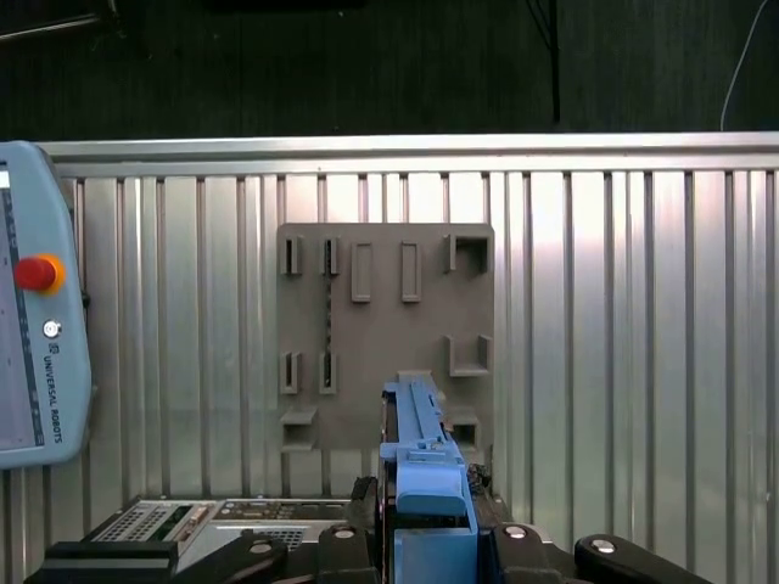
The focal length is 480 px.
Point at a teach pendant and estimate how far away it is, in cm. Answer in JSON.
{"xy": [38, 316], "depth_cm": 42.7}
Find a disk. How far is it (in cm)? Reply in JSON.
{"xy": [421, 462], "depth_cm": 13.6}
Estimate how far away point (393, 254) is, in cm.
45.6
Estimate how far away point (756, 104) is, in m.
1.295
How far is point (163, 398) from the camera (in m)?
0.469
